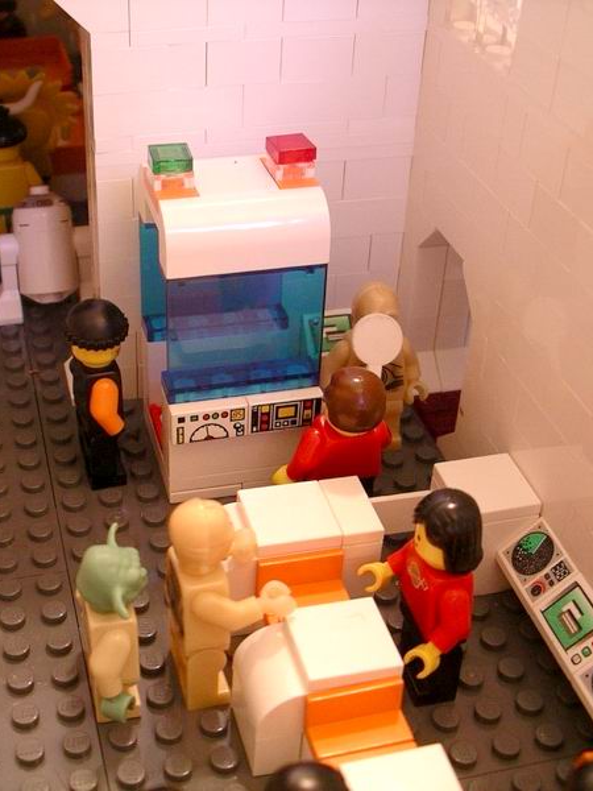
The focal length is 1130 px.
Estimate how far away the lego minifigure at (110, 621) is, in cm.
19.6
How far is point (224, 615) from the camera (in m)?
0.188
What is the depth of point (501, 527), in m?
0.218
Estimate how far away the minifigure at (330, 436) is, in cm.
23.1
